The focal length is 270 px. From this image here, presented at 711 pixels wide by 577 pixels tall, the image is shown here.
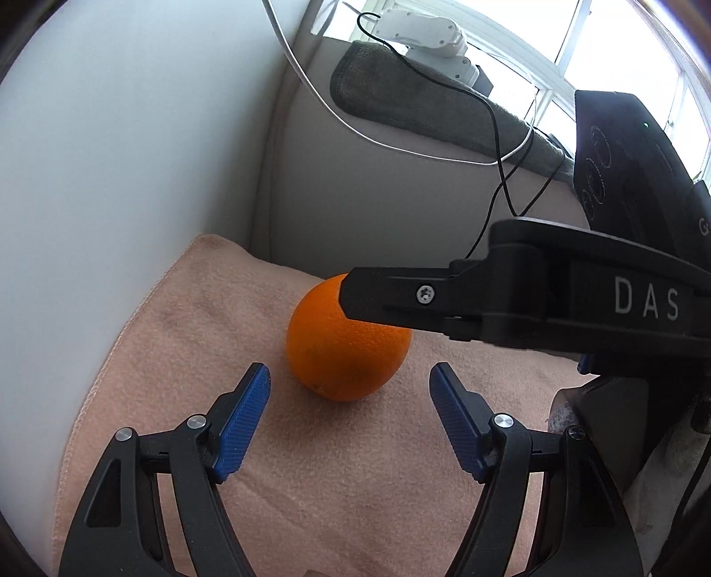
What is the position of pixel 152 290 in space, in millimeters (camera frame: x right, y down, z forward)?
(-127, -3, 142)

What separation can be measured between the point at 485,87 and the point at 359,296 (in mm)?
356

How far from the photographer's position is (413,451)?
0.449ft

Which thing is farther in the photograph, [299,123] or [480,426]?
[299,123]

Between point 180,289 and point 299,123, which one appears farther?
point 299,123

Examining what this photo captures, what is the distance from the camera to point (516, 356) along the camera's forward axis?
0.224m

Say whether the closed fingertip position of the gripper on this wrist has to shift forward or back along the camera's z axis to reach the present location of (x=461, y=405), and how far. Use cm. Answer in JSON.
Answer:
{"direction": "back", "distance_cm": 4.9}

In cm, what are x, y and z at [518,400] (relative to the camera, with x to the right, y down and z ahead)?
(14.1, 8.8, 18.5)

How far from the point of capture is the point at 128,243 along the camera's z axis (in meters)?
0.105

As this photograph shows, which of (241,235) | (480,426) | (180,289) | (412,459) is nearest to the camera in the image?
(480,426)

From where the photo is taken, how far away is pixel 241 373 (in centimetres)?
13.8

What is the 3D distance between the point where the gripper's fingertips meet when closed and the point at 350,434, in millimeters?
41

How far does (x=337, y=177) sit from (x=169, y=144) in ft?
0.675

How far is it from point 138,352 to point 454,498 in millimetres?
199

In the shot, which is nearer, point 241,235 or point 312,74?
point 312,74

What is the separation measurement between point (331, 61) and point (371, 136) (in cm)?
9.6

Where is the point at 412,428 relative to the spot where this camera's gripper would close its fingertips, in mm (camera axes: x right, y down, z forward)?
(38, 45, 17)

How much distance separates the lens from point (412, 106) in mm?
223

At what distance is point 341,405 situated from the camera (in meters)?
0.145

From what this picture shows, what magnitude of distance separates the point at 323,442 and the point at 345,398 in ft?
0.089

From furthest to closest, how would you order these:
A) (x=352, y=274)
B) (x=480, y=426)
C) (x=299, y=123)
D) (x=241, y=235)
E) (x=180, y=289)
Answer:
(x=241, y=235) → (x=299, y=123) → (x=180, y=289) → (x=352, y=274) → (x=480, y=426)

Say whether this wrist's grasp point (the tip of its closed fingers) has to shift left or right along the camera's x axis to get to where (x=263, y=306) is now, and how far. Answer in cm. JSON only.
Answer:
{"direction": "left", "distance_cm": 5.7}

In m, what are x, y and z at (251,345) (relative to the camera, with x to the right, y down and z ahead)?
(-0.058, 0.029, 0.151)

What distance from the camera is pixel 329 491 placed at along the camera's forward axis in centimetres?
10.9

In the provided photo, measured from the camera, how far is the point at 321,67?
0.204 metres

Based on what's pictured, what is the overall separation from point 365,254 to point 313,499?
290 mm

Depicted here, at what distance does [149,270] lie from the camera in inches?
5.27
